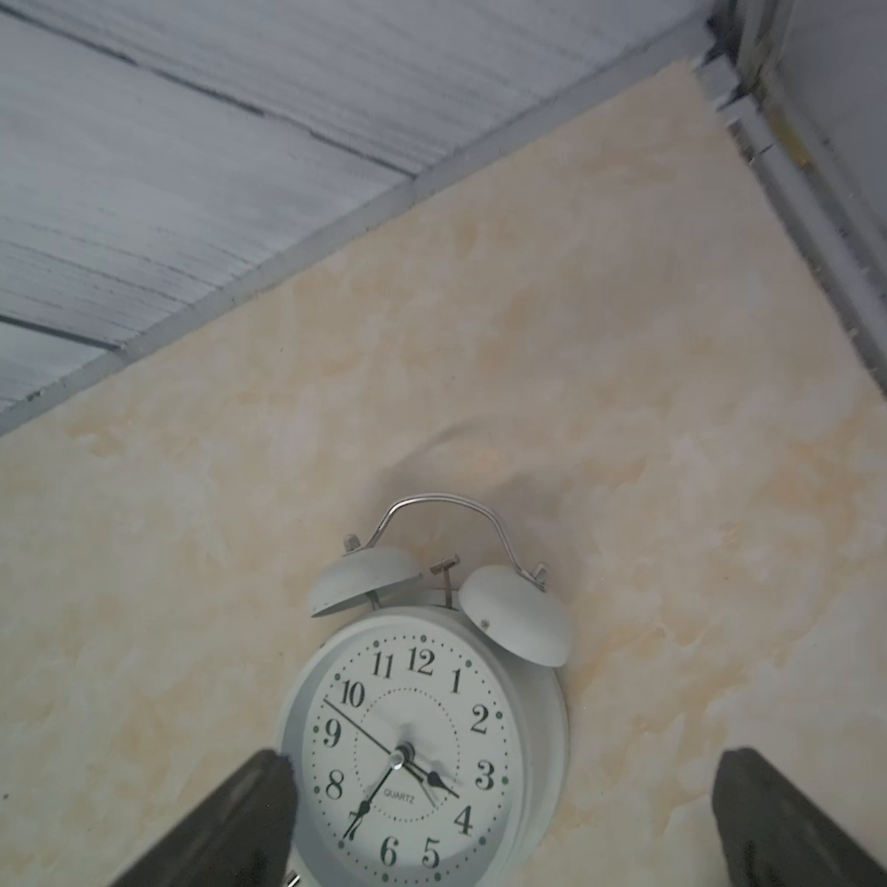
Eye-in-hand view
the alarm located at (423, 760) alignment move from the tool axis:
Left by 1.2 inches, down by 3.2 inches.
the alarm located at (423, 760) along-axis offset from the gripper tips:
2.2 inches.
